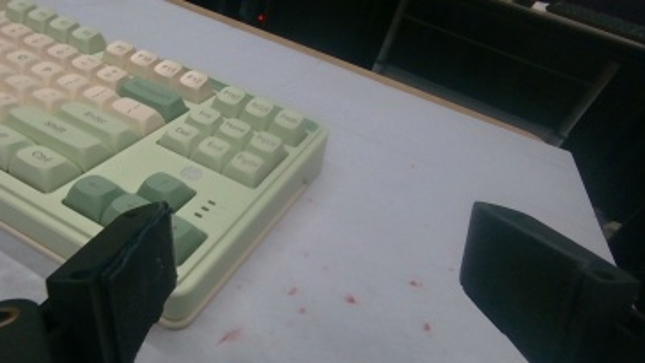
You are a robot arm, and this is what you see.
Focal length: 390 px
From where this photo was taken, how far away is the keyboard at [73, 128]?
18.0 cm
For a 4 cm opening, is the Ctrl key at [45, 170] narrow enough? Reply YES or NO.
YES
What's the range from the camera to the Ctrl key at [45, 170]?
15.7 cm
